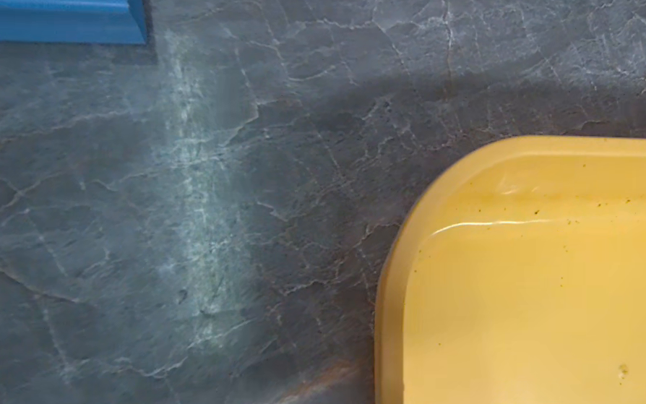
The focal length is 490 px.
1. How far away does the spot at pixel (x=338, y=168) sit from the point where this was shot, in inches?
7.6 inches.
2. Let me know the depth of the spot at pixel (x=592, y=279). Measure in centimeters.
19.3 centimeters.
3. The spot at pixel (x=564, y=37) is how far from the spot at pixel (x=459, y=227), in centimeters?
10.2 centimeters.
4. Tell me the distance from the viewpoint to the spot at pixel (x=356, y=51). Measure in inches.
7.8 inches.
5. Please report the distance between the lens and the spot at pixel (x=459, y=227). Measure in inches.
7.5 inches.
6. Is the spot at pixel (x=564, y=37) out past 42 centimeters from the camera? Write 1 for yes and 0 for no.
0
